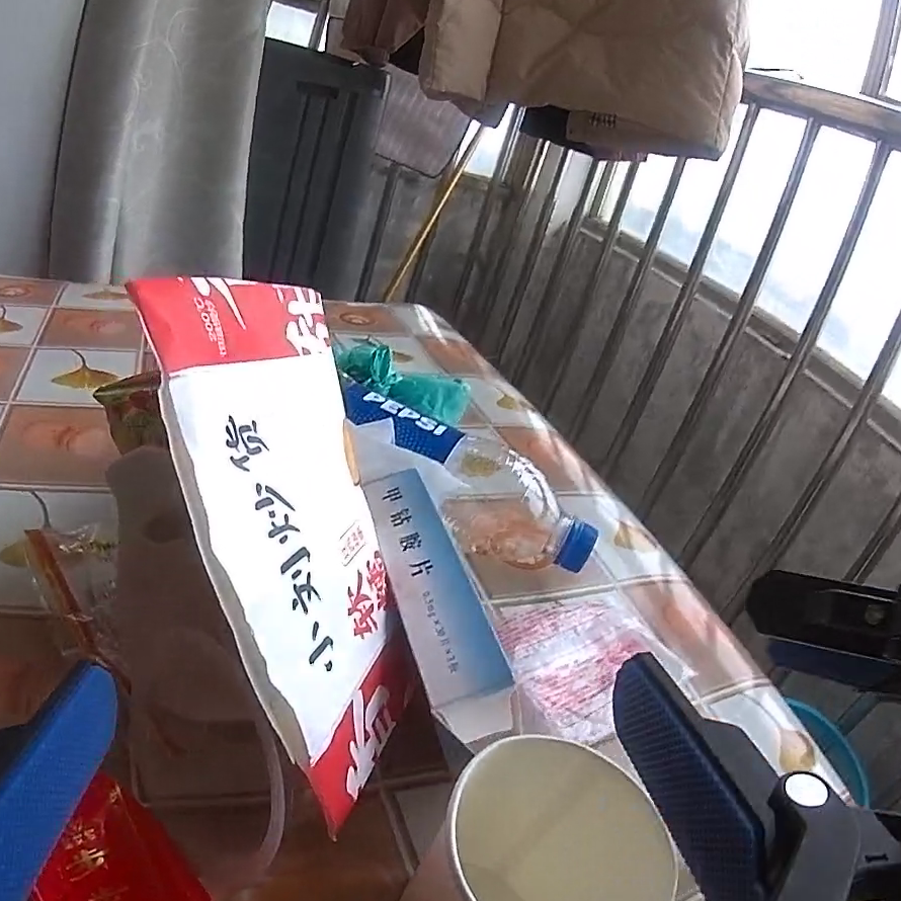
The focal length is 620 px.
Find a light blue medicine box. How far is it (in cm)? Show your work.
Position in the image: (445, 589)
Endpoints: (402, 621), (477, 595)
Size in pixels = √((477 − 402)² + (621 − 595)²) = 79 px
Actual size ≈ 3.1 cm
Distance = focal length × actual size ÷ size in pixels = 620 × 3.1 ÷ 79 = 24.3 cm
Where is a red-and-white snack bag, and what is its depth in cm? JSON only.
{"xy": [278, 528], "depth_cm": 18.0}
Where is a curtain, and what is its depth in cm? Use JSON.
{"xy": [162, 73], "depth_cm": 77.2}
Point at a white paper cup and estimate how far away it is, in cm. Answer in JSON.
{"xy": [542, 868], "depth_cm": 19.3}
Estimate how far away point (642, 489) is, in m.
1.21
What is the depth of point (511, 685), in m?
0.20
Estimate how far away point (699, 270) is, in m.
1.02
